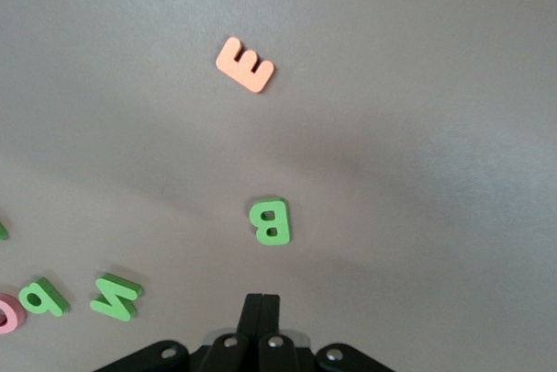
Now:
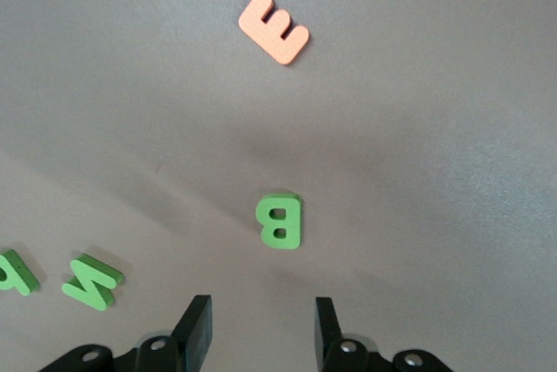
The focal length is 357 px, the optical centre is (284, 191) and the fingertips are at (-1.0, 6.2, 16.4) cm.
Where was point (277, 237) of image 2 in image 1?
[270, 236]
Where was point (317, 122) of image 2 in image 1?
[290, 135]
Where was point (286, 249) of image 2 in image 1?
[279, 245]
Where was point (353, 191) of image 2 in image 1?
[329, 189]
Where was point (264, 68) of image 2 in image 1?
[241, 97]
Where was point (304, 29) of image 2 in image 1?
[269, 63]
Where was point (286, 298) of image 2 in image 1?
[285, 289]
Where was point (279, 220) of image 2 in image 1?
[270, 221]
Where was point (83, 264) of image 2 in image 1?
[107, 281]
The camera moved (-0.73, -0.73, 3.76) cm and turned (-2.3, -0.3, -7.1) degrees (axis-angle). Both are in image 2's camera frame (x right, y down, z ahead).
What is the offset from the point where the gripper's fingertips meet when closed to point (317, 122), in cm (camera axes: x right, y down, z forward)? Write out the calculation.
Same point in image 1: (290, 135)
Lens distortion: small
Corrected for the turn = (290, 135) rotated by (2.3, 0.3, 7.1) degrees = (300, 122)
Disparity in x = 300 - 317 = -17 px
Pixels from centre = 300 - 284 = 16 px
Depth = (focal length · move right - pixels from centre · move ahead) / disparity = (357 · (-0.73) - 16 · 3.76) / (-17) = (-260.61 - 60.16) / (-17) = -320.77 / (-17) = 18.9 cm
Right of the camera = (x - centre x) · depth / focal length = (317 - 284) · 18.9 / 357 = 1.7 cm
Down from the camera = (y - centre y) · depth / focal length = (122 - 191) · 18.9 / 357 = -3.7 cm
From the fingertips = (right, down, depth) - fingertips = (1.7, -3.7, 18.9) - (-1.0, 6.2, 16.4) = (2.7, -9.9, 2.5) cm
Between the fingers? no
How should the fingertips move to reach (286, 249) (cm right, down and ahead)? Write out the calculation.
Same point in image 1: (279, 245)
Lens distortion: small
Corrected for the turn = (279, 245) rotated by (2.3, 0.3, 7.1) degrees = (275, 230)
Disparity in y = 230 - 249 = -19 px
Pixels from centre = 230 - 191 = 39 px
Depth = (focal length · move down - pixels from centre · move ahead) / disparity = (357 · (-0.73) - 39 · 3.76) / (-19) = (-260.61 - 146.64) / (-19) = -407.25 / (-19) = 21.4 cm
Right of the camera = (x - centre x) · depth / focal length = (286 - 284) · 21.4 / 357 = 0.1 cm
Down from the camera = (y - centre y) · depth / focal length = (249 - 191) · 21.4 / 357 = 3.5 cm
From the fingertips = (right, down, depth) - fingertips = (0.1, 3.5, 21.4) - (-1.0, 6.2, 16.4) = (1.1, -2.7, 5.0) cm
Between the fingers? no
